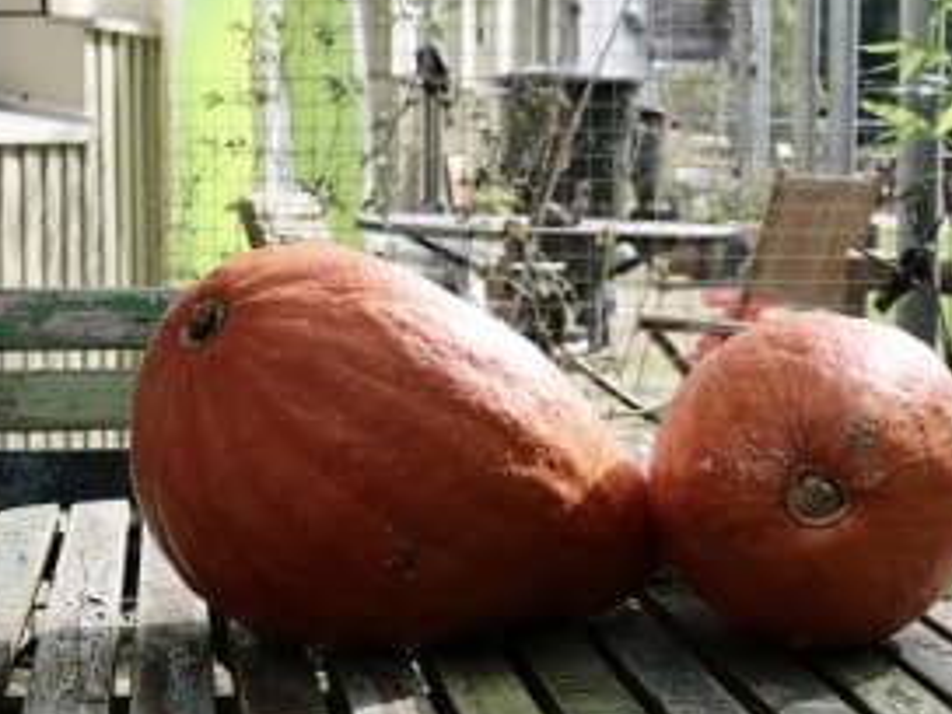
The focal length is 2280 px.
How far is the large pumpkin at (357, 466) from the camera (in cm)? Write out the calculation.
Edge pixels: (129, 466), (644, 466)
Physical size ≈ 36.5 cm
Size in the image = 644 - 129 = 515 px
Depth = focal length * physical size / size in the image = 2280 * 36.5 / 515 = 161.6 cm
